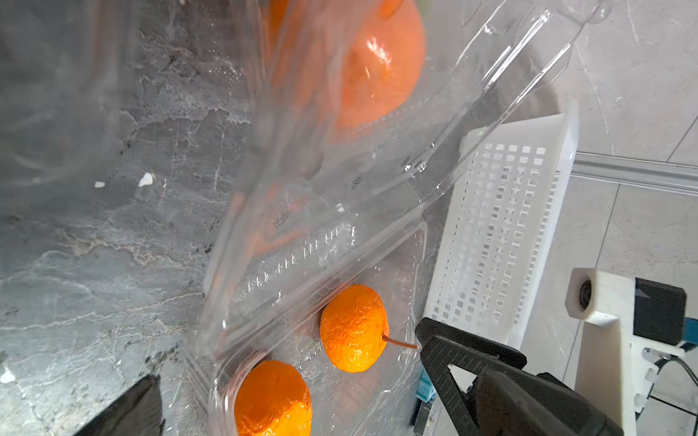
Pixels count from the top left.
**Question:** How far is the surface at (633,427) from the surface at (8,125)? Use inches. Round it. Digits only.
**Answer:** 12

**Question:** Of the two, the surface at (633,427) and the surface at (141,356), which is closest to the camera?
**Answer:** surface at (141,356)

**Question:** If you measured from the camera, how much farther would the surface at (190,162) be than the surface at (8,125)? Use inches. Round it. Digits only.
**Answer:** 2

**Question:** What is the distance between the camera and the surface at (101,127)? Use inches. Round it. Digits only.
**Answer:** 4

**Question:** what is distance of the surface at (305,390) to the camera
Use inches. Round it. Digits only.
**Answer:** 8

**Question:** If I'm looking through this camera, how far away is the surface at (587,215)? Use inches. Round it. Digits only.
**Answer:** 25

